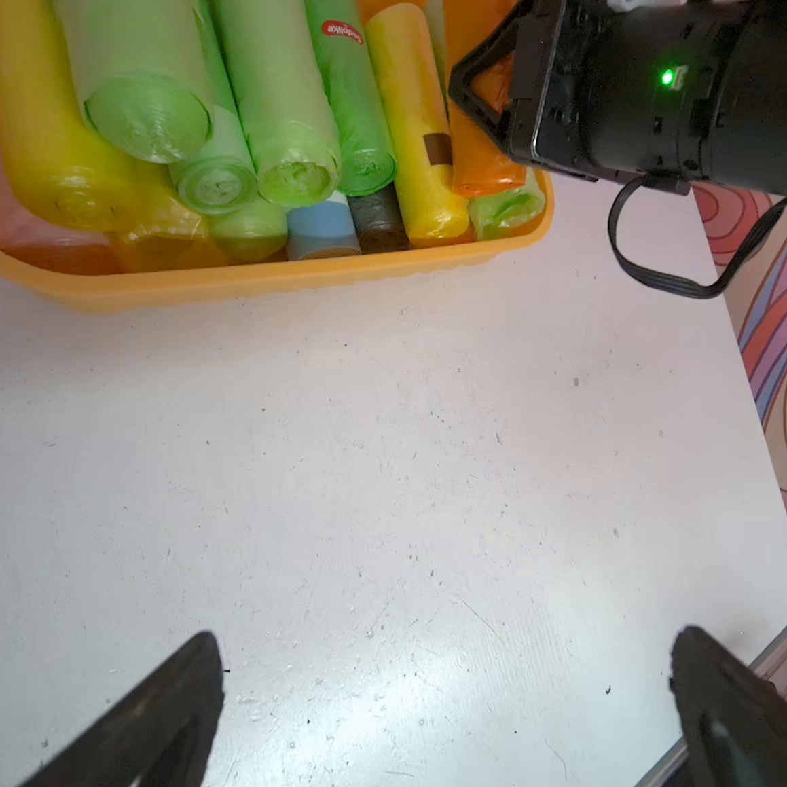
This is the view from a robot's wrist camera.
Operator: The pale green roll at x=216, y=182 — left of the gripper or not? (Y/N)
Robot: Y
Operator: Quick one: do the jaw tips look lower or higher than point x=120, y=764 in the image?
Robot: higher
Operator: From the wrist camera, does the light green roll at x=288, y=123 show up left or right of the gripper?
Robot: left
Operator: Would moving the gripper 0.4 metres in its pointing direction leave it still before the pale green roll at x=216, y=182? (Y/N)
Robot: N
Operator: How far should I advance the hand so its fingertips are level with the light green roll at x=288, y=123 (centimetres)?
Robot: 19.8 centimetres
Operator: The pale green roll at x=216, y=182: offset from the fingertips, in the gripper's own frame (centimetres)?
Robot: left 11.0 centimetres, up 7.7 centimetres, forward 18.1 centimetres
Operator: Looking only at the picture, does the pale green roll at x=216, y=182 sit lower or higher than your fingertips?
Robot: higher
